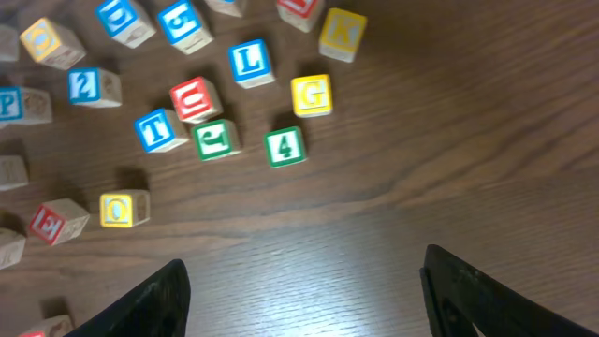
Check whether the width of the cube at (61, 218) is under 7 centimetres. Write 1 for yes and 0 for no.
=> 1
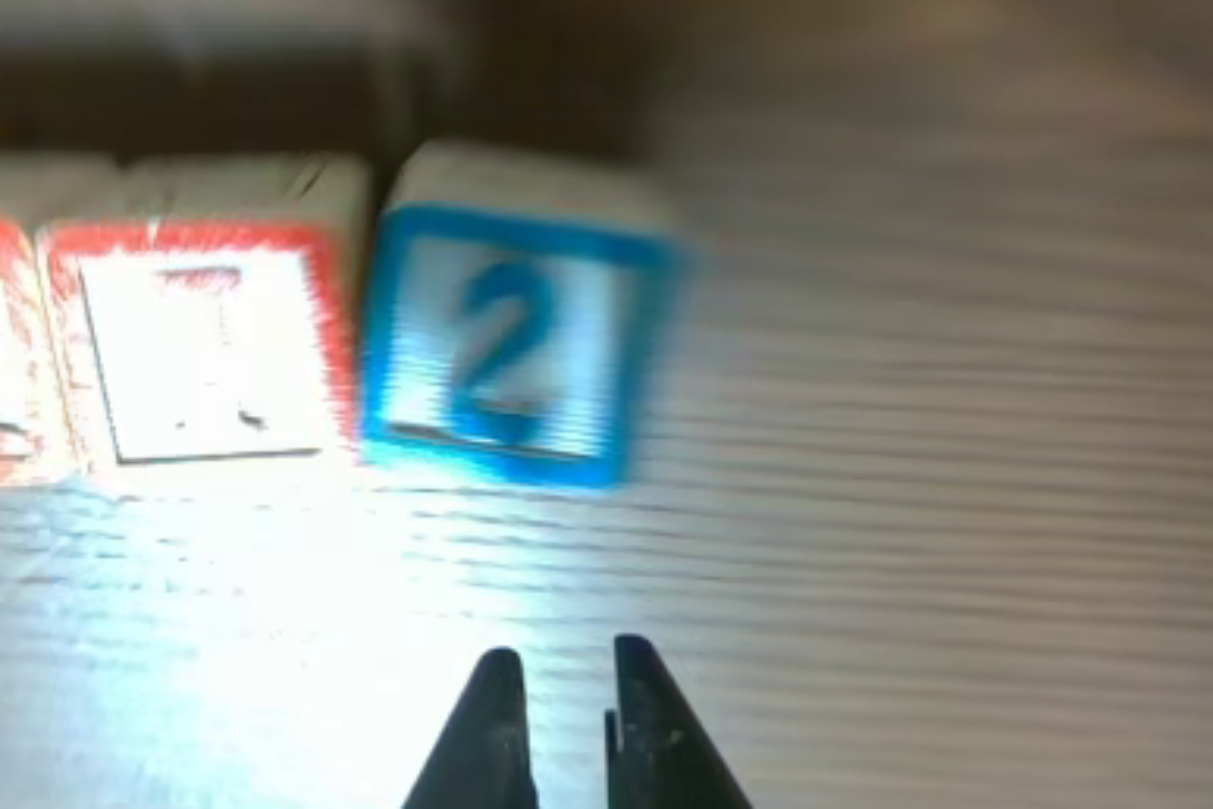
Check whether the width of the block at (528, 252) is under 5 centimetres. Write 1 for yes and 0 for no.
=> 1
